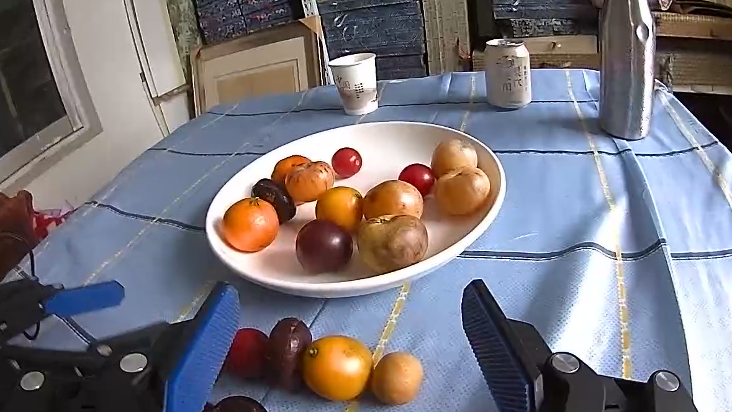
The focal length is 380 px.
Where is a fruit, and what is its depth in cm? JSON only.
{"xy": [337, 362], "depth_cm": 17.8}
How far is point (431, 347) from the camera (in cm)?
20.9
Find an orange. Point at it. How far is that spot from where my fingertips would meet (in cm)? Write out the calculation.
Where the fingertips would meet: at (355, 293), depth ≈ 12.9 cm
Orange: at (341, 205), depth ≈ 28.8 cm
Forward = object depth - fingertip depth = 28.8 - 12.9 = 15.9 cm
Right of the fingertips ≈ -0.9 cm
Down from the fingertips ≈ -2.3 cm
Distance = √(forward² + right² + down²) = √(15.9² + (-0.9)² + (-2.3)²) = 16.1 cm
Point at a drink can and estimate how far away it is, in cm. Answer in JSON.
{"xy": [506, 56], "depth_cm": 44.8}
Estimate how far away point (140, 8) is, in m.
1.317
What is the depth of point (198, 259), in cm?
32.9
